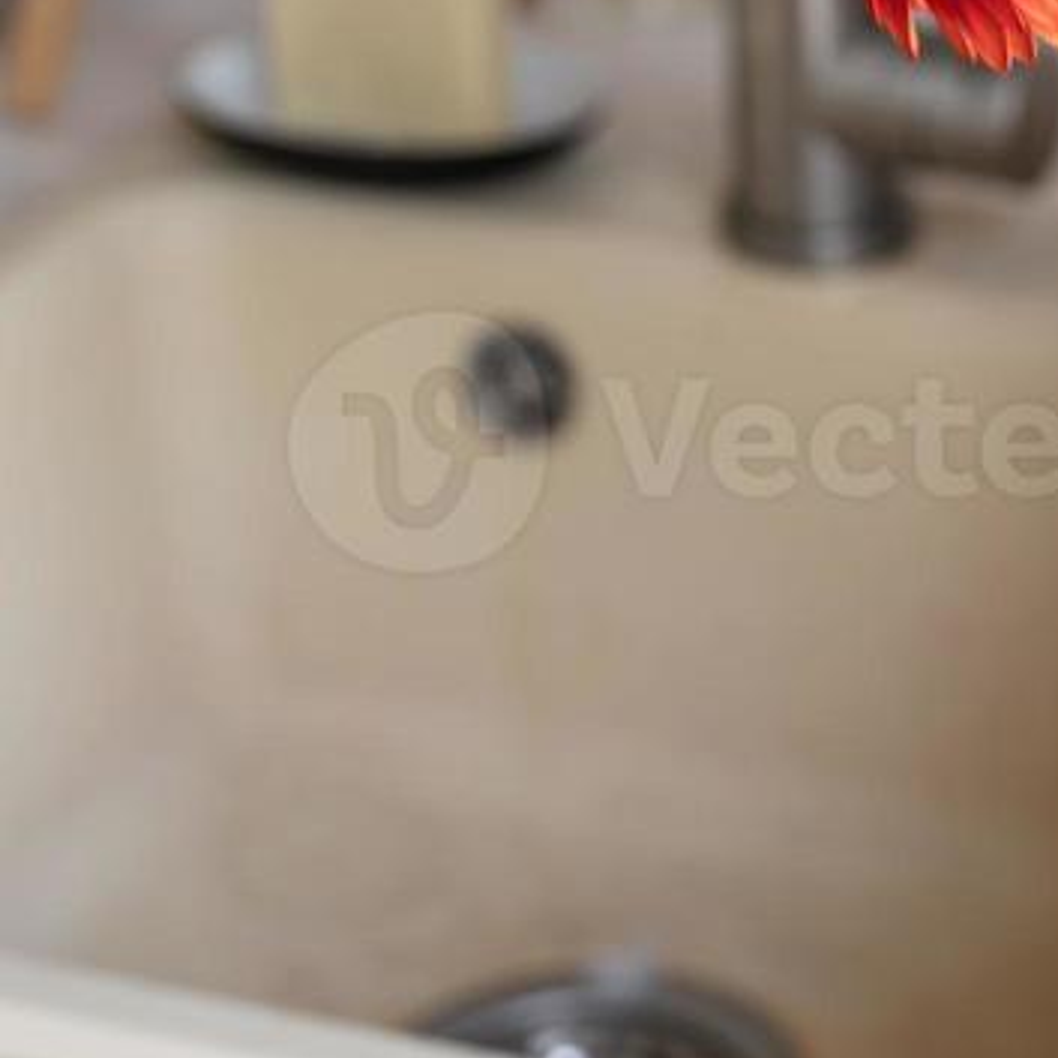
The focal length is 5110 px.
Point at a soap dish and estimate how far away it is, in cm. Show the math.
Location: (391, 160)
Edge pixels: (178, 109), (600, 121)
Span in the image = √((600 - 178)² + (121 - 109)²) = 422 px
True span ≈ 11.2 cm
Distance = focal length · true span / span in the image = 5110 · 11.2 / 422 = 135.6 cm
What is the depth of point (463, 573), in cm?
132.4
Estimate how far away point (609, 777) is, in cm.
130.5
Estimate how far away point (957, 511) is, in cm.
126.7
